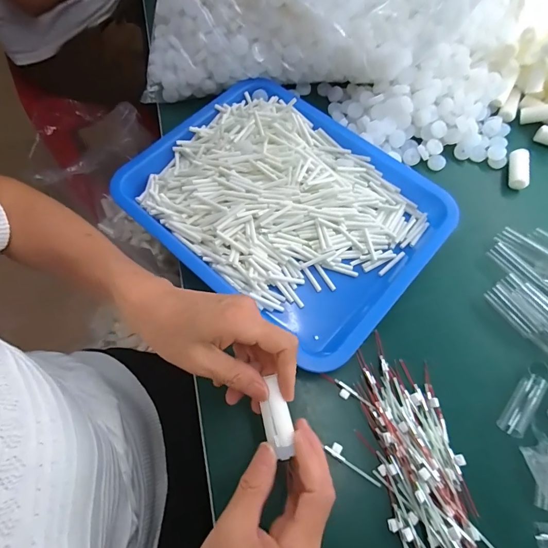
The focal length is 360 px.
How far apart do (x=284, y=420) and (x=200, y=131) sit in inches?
13.63

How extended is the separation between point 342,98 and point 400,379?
0.38m

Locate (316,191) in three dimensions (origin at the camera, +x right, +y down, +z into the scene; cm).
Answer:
(4.8, -9.4, 40.8)

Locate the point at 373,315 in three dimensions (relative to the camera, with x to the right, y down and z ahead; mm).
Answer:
(97, 40, 348)

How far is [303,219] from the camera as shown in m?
0.40

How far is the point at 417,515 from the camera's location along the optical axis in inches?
11.82

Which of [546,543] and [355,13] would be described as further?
[355,13]

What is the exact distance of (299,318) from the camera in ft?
1.23

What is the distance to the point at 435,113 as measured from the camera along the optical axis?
458 mm

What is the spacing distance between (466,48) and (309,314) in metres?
0.40

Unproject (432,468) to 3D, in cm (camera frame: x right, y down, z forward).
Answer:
(13.4, 16.5, 30.2)

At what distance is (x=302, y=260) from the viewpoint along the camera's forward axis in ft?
1.29

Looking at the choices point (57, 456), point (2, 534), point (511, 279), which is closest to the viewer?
point (2, 534)

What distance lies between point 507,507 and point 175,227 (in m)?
0.41

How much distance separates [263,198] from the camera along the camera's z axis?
39.9cm

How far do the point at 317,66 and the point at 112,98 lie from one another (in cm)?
65.9

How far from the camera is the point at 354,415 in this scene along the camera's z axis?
1.107 feet

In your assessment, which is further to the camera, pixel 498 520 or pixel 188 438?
pixel 188 438

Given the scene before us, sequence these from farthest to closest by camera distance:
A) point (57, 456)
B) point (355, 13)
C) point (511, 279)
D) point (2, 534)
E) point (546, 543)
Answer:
point (355, 13)
point (511, 279)
point (546, 543)
point (57, 456)
point (2, 534)

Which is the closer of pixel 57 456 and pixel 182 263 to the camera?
pixel 57 456

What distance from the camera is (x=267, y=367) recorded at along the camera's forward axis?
28.3 cm

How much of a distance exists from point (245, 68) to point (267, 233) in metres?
0.24

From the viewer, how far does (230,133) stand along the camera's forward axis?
0.43 meters
